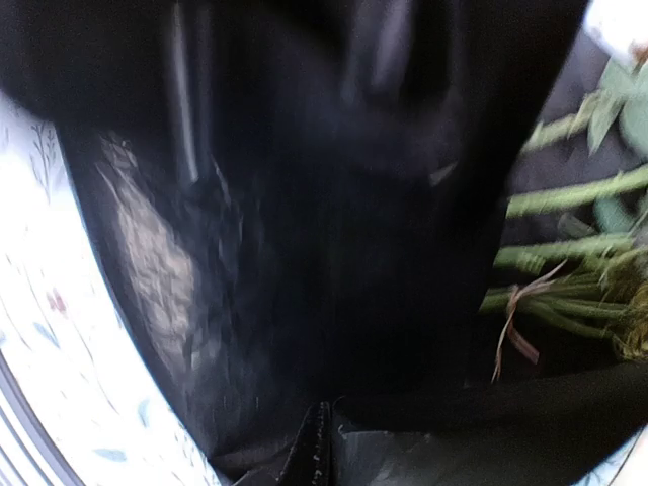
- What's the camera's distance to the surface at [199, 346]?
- about 16.2 cm
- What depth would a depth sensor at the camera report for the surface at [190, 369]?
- about 16.1 cm
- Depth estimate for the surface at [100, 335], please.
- about 15.4 cm
